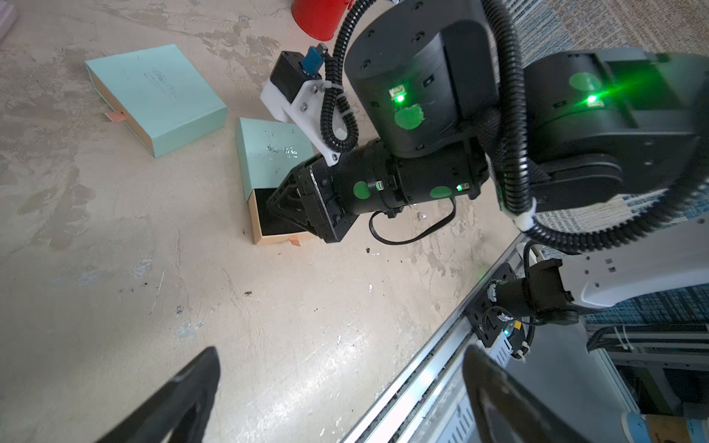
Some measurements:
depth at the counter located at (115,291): 21.1 centimetres
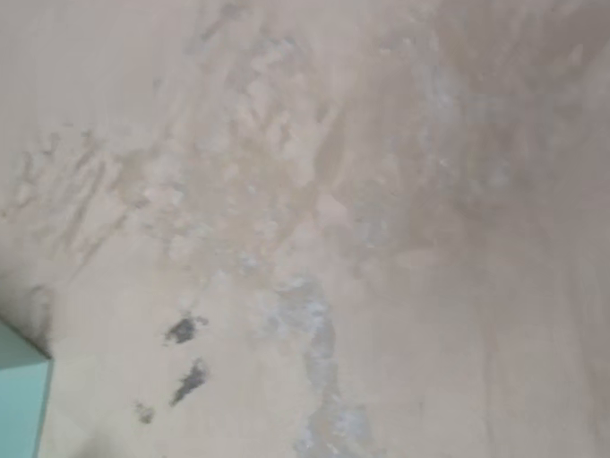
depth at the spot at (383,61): 18.0 centimetres
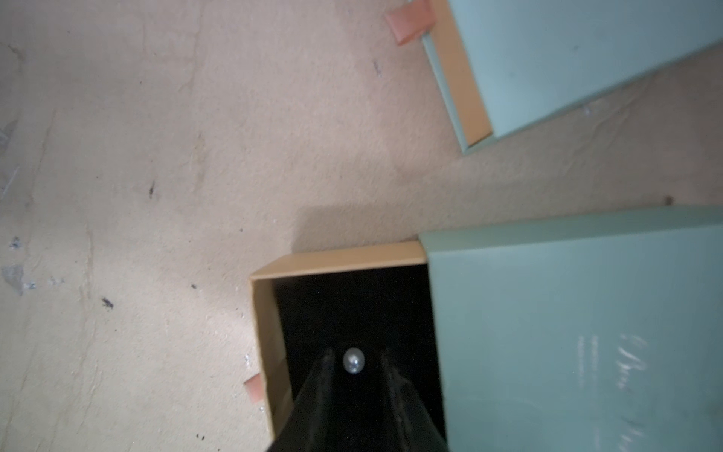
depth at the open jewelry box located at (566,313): 7.1 centimetres
